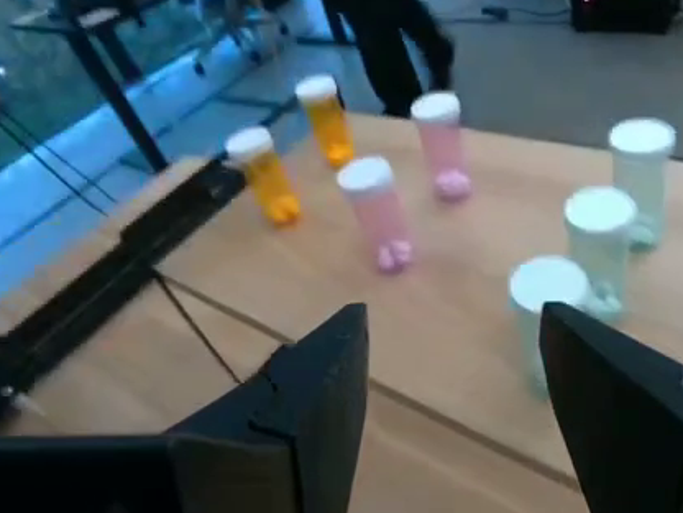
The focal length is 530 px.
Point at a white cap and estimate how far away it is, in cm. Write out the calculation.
Pixel: (550, 280)
Edge pixels: (509, 289), (586, 276)
Apparent size = sqrt((586 - 509)^2 + (289 - 276)^2) = 78 px
True size: about 2.7 cm
Distance = focal length * true size / apparent size = 530 * 2.7 / 78 = 18.3 cm
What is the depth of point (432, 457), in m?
0.238
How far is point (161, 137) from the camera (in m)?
2.779
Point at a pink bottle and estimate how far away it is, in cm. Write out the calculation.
Pixel: (363, 176)
Edge pixels: (358, 221), (401, 207)
Apparent size = sqrt((401 - 358)^2 + (221 - 207)^2) = 45 px
True size: about 2.3 cm
Distance = focal length * true size / apparent size = 530 * 2.3 / 45 = 27.1 cm
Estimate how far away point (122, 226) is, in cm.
65.8
